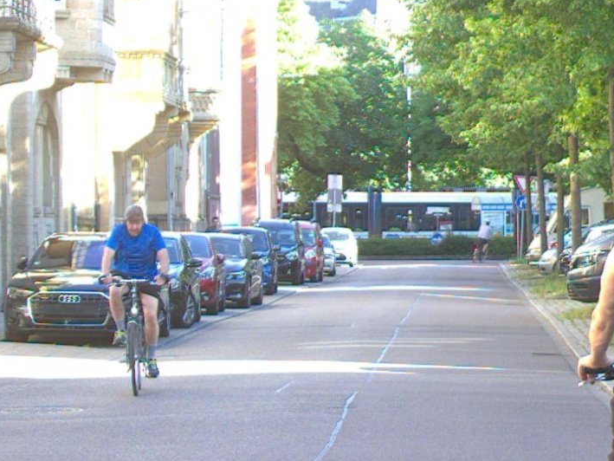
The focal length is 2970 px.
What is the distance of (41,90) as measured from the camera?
4930 centimetres

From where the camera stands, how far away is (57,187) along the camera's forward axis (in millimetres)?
53861

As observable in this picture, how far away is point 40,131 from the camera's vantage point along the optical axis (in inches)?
2111

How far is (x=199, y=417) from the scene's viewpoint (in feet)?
77.3

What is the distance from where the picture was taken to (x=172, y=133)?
6905cm

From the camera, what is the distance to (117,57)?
179 feet
